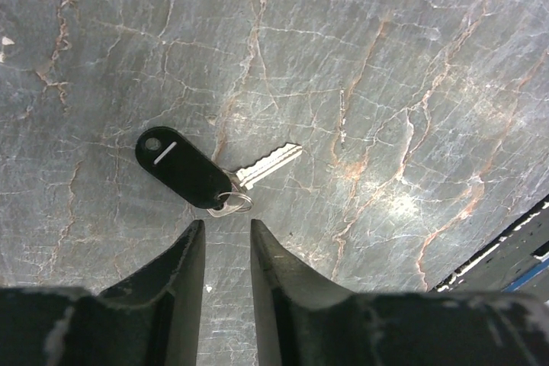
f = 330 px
Prompt: To set a block down between the key near x=271, y=160 and the black tag near x=181, y=168 in the image, which side of the key near x=271, y=160 should it go on, left or right?
A) right
B) left
Response: B

Prompt: Measuring horizontal pixel position from the image's left edge, is the black tag near x=181, y=168 farther from that edge than the key near x=271, y=160?
A) yes
B) no
Response: B

